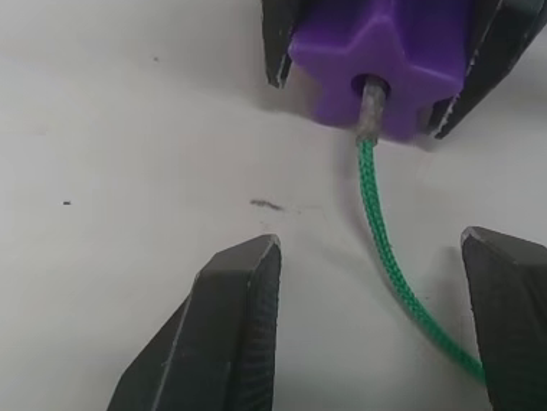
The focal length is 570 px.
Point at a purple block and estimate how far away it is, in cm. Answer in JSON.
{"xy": [387, 16], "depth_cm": 9.1}
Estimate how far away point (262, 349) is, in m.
0.079
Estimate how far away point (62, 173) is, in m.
0.104
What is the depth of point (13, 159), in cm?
10.5
